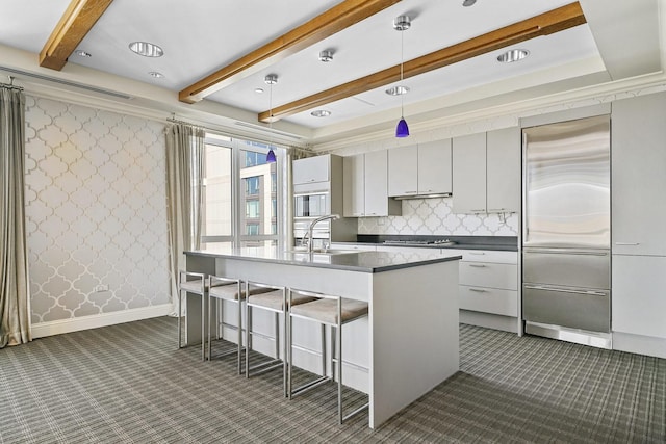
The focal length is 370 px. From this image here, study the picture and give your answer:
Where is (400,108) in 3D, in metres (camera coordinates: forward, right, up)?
(5.02, 0.92, 1.55)

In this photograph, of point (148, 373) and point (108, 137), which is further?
point (108, 137)

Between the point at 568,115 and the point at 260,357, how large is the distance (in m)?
3.73

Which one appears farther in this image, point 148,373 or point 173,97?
point 173,97

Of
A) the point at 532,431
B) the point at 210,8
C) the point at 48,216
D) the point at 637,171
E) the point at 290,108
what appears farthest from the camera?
the point at 290,108

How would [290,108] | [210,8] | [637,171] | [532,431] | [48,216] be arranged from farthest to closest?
1. [290,108]
2. [48,216]
3. [637,171]
4. [210,8]
5. [532,431]

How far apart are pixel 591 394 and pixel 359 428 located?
168 cm

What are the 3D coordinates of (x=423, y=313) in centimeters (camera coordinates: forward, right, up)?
(256, 63, -64)

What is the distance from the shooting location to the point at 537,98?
420 cm

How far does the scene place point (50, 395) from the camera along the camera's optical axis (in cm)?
255

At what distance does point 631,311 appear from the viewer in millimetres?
3291

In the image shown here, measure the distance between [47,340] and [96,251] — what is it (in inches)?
40.5

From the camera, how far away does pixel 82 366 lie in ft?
10.0

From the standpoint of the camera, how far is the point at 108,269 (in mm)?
4371

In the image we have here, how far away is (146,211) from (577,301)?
4.96 meters

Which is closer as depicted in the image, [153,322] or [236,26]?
[236,26]

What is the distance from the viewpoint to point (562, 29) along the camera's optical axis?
9.20 ft

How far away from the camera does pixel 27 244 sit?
376 cm

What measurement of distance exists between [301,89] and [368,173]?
1.83m

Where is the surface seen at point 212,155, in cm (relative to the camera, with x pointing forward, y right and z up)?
(556, -182, 101)

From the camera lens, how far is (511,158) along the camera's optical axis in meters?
4.20

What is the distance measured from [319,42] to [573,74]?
8.18 feet

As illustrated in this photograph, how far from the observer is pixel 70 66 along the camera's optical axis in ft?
12.0
